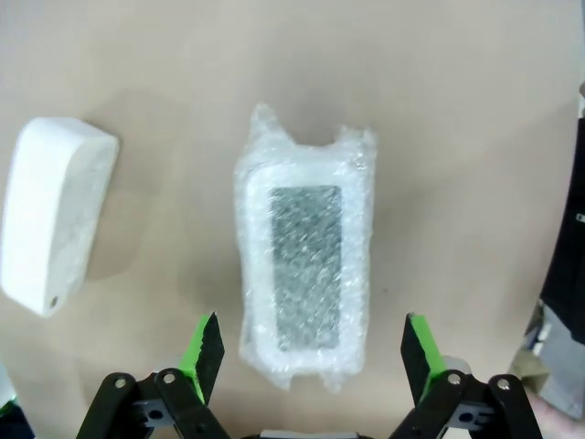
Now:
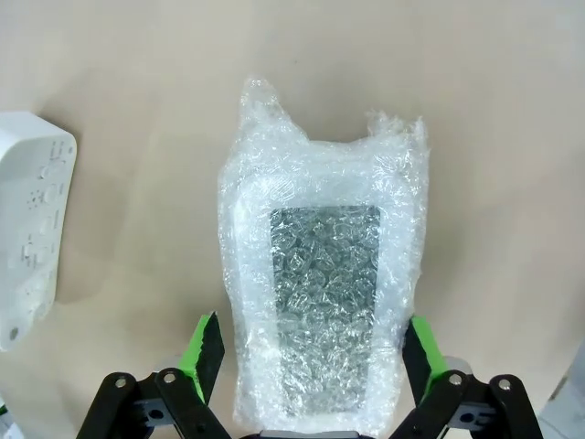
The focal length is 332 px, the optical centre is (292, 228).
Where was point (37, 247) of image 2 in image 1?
[81, 228]
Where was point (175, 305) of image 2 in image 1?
[191, 272]
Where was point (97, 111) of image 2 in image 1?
[135, 121]
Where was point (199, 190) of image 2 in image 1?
[214, 182]
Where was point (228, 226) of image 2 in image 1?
[241, 200]
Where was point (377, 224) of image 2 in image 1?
[339, 197]
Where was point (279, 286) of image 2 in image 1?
[275, 240]
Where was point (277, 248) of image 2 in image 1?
[274, 213]
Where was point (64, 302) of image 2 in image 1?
[93, 276]
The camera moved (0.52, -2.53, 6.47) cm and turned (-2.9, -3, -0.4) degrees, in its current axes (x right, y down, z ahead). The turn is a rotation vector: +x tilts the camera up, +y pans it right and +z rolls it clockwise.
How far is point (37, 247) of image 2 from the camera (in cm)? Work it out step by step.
Match in image 1: (81, 228)
Lens distortion: too large to triangulate
Depth by eye: about 15.3 cm
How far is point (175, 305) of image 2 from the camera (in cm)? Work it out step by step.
Match in image 1: (191, 272)
Lens distortion: too large to triangulate
Depth by eye: about 19.1 cm
